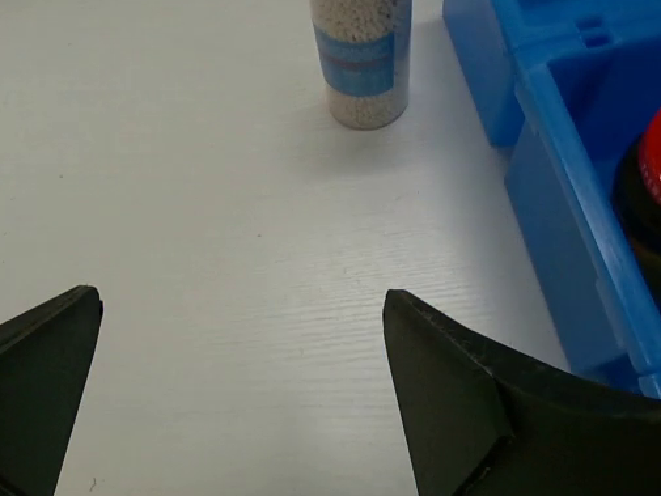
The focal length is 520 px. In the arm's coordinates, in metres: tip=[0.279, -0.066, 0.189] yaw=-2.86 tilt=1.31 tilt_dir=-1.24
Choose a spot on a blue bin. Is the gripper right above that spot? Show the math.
Blue bin: pixel (590, 60)
Where the gripper would land: (310, 390)
Offset right in the picture ~ 0.151 m
Offset up in the picture ~ 0.130 m
Picture right, in the arm's axes = (cos(yaw), sin(yaw)) = (cos(-2.86), sin(-2.86)) = (-0.961, -0.278)
Picture up, in the arm's axes = (-sin(yaw), cos(yaw)) = (0.278, -0.961)
Move = offset right * picture right + offset up * picture up = 0.151 * (-0.961, -0.278) + 0.130 * (0.278, -0.961) = (-0.109, -0.167) m
Goal = tip + move = (0.279, -0.066) + (-0.109, -0.167) = (0.170, -0.233) m
Distance to move = sqrt((-0.109)**2 + (-0.167)**2) = 0.199 m
Lined up (within 0.02 m)? 0.199 >= 0.02, so no
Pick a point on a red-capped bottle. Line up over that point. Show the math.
Red-capped bottle: pixel (649, 187)
Where the gripper would land: (310, 390)
Offset right in the picture ~ 0.145 m
Offset up in the picture ~ 0.050 m
Picture right, in the arm's axes = (cos(yaw), sin(yaw)) = (cos(-2.86), sin(-2.86)) = (-0.961, -0.278)
Picture up, in the arm's axes = (-sin(yaw), cos(yaw)) = (0.278, -0.961)
Move = offset right * picture right + offset up * picture up = 0.145 * (-0.961, -0.278) + 0.050 * (0.278, -0.961) = (-0.125, -0.088) m
Goal = tip + move = (0.279, -0.066) + (-0.125, -0.088) = (0.154, -0.154) m
Distance to move = sqrt((-0.125)**2 + (-0.088)**2) = 0.153 m
Lined up already (within 0.02 m)? 0.153 >= 0.02, so no
